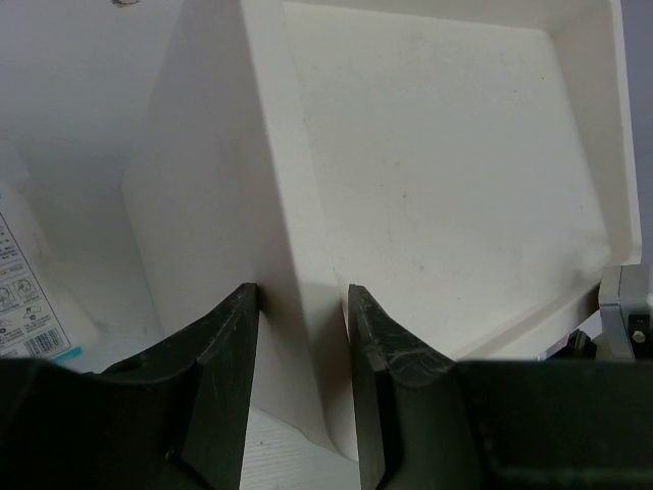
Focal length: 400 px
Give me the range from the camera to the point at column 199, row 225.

About 184 millimeters

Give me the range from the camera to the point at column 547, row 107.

About 248 millimeters

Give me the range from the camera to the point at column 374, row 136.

About 174 millimeters

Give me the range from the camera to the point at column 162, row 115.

About 192 millimeters

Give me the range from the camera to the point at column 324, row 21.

About 173 millimeters

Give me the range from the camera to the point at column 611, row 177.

About 257 millimeters

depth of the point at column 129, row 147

About 347 millimeters

